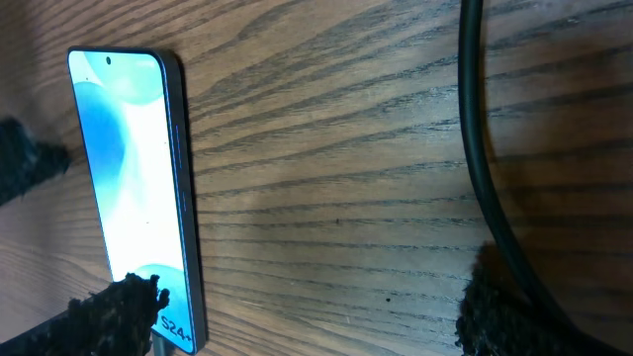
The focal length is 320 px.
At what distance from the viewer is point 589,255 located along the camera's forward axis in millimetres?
80

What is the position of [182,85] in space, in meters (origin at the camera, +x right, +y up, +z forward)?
(-0.055, 0.038, 0.133)

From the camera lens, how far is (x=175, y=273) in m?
0.158

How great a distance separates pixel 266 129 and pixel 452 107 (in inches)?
2.50

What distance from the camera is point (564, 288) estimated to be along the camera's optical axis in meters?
0.085

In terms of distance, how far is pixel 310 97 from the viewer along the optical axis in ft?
0.349

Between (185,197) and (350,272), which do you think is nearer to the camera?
(350,272)

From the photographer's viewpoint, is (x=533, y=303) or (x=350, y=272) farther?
(x=350, y=272)

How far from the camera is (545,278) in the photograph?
8.7cm

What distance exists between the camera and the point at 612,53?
68 millimetres

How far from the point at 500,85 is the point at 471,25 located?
17 mm

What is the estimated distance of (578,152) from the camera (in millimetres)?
76

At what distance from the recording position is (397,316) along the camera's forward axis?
0.372 feet

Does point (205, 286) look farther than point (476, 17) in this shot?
Yes

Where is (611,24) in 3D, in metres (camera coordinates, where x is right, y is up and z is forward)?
(0.063, 0.032, 0.067)

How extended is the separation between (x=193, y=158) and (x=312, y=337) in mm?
94

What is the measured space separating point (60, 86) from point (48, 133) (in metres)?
0.041
